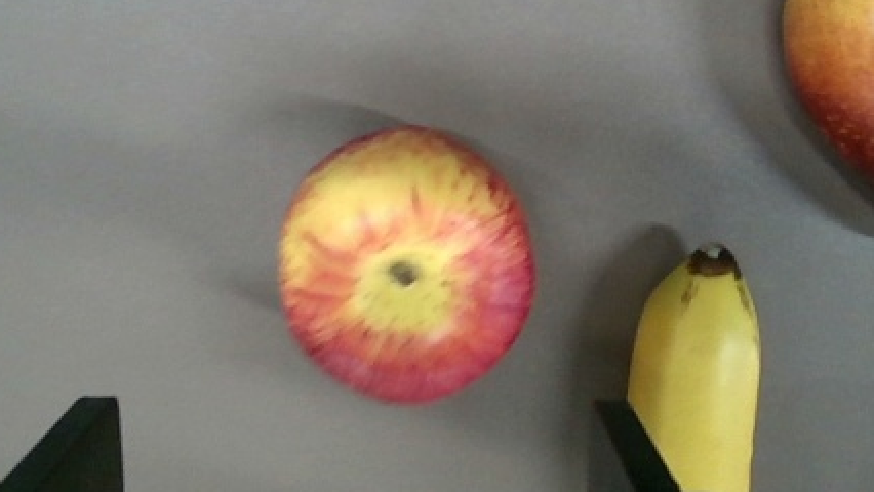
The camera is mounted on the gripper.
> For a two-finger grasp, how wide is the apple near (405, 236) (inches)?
2.8 in.
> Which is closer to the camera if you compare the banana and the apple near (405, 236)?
The apple.
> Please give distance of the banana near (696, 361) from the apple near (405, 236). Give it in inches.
4.0 in.
